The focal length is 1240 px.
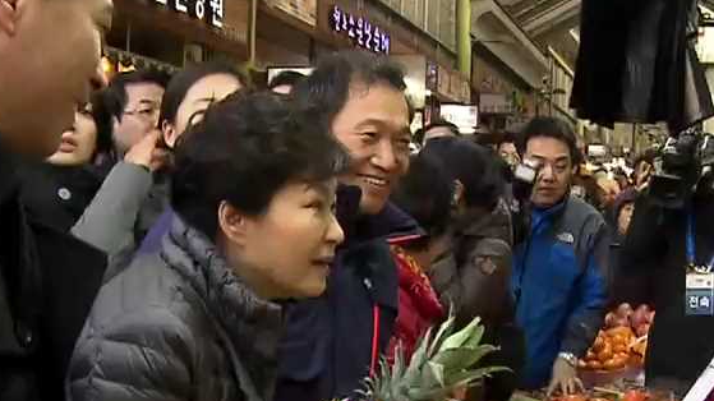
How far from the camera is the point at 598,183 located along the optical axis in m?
13.0

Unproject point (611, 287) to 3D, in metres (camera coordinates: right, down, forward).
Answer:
(1.00, 0.34, 4.81)

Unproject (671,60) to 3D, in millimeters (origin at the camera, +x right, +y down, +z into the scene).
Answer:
(1223, -545, 4765)

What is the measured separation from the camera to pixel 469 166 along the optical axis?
4.04m

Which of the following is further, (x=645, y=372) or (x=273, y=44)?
(x=273, y=44)

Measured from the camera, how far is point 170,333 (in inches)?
69.9

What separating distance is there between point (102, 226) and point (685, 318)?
2.41 meters

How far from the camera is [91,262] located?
4.89ft

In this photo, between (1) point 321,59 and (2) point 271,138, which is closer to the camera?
(2) point 271,138

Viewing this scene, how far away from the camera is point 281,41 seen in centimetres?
1360

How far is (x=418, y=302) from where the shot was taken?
3.02 m

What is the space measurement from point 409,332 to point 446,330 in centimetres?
48

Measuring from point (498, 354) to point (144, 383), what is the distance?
2.43m

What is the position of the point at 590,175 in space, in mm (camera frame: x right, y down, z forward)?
(2339, -251, 12255)

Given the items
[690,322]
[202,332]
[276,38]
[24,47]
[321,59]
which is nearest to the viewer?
[24,47]

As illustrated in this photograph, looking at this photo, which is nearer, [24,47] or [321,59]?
[24,47]

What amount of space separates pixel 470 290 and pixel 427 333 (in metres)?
1.24

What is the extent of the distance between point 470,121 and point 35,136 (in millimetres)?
9751

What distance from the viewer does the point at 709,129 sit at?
1260cm

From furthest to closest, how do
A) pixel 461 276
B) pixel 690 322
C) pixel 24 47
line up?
pixel 690 322 > pixel 461 276 > pixel 24 47

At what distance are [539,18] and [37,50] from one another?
22.3 metres

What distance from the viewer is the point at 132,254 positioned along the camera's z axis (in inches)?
81.7

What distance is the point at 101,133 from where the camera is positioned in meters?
4.42
